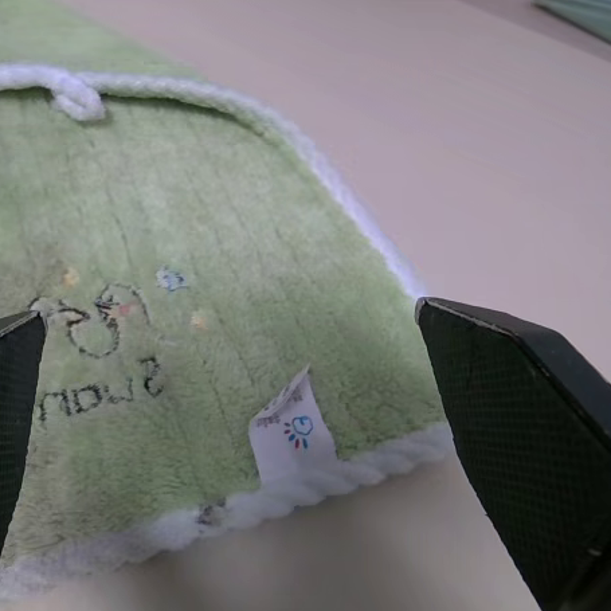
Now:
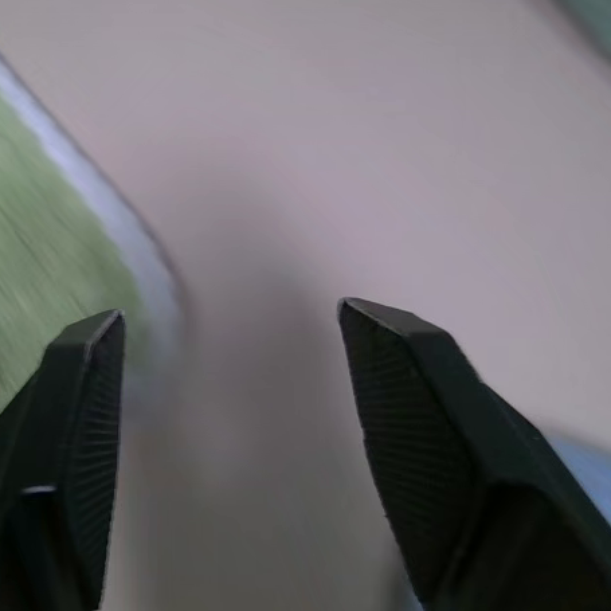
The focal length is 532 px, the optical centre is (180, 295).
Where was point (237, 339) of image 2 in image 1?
hidden
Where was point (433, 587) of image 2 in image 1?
on the gripper
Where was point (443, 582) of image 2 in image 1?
on the gripper
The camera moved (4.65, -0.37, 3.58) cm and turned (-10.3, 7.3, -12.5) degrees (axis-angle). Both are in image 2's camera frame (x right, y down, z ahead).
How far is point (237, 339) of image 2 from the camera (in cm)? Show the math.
Match in image 1: hidden, so can't triangulate
Depth by eye: about 14.5 cm
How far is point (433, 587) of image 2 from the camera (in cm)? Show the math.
Match in image 1: it moves with the camera, so can't triangulate
Depth by eye: about 6.8 cm
